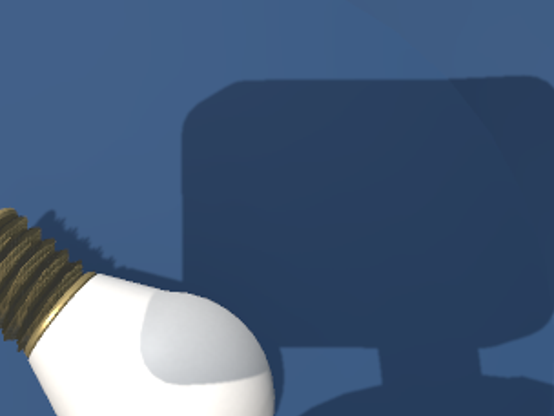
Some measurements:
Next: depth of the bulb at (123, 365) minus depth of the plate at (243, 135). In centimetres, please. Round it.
-3
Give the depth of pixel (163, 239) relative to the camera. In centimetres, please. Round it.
12
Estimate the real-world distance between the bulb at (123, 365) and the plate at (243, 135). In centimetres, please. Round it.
5
